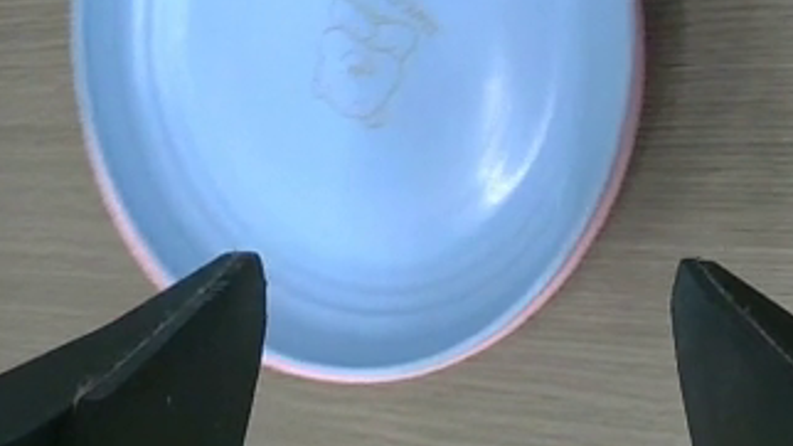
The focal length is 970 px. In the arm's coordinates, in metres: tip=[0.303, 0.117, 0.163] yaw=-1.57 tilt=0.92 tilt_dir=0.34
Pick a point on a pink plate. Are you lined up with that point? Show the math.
Pink plate: at (619, 171)
Spot straight below the gripper: (673, 208)
Gap right in the image ≈ -0.008 m
Gap up in the image ≈ 0.011 m
Image right, in the arm's axes = (cos(yaw), sin(yaw)) = (cos(-1.57), sin(-1.57)) = (0.001, -1.000)
Image up, in the arm's axes = (-sin(yaw), cos(yaw)) = (1.000, 0.001)
Move = gap right × image right + gap up × image up = -0.008 × (0.001, -1.000) + 0.011 × (1.000, 0.001) = (0.011, 0.008) m
New position = tip + move = (0.303, 0.117) + (0.011, 0.008) = (0.314, 0.125) m
Distance to move = √(0.011² + 0.008²) = 0.014 m
Lined up (within 0.02 m)? 0.014 < 0.02, so yes
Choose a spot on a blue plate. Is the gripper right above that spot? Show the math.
Blue plate: at (355, 35)
Spot straight below the gripper: (673, 208)
Gap right in the image ≈ -0.098 m
Gap up in the image ≈ 0.051 m
Image right, in the arm's axes = (cos(yaw), sin(yaw)) = (cos(-1.57), sin(-1.57)) = (0.001, -1.000)
Image up, in the arm's axes = (-sin(yaw), cos(yaw)) = (1.000, 0.001)
Move = gap right × image right + gap up × image up = -0.098 × (0.001, -1.000) + 0.051 × (1.000, 0.001) = (0.051, 0.098) m
New position = tip + move = (0.303, 0.117) + (0.051, 0.098) = (0.354, 0.215) m
Distance to move = √(0.051² + 0.098²) = 0.110 m
Lined up (within 0.02 m)? 0.110 ≥ 0.02, so no
